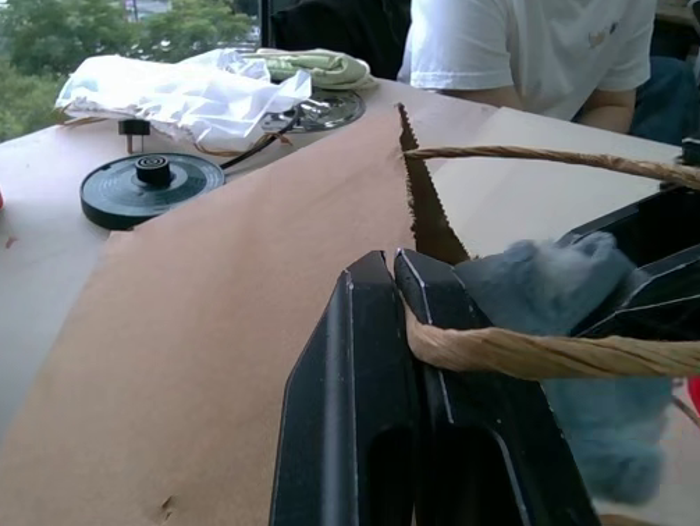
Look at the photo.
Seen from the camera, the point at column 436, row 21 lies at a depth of 32.3in.
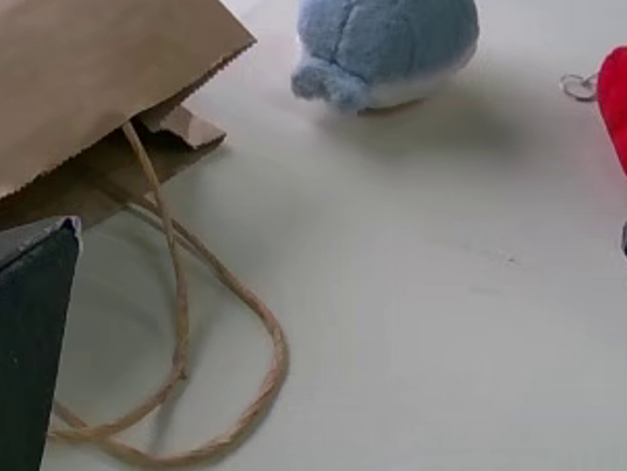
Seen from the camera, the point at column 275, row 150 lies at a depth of 13.1in.
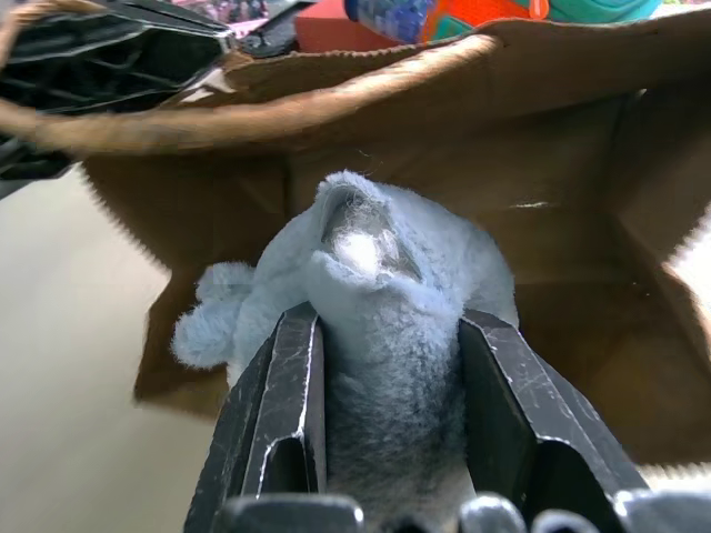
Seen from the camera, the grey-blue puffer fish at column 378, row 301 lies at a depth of 3.0in.
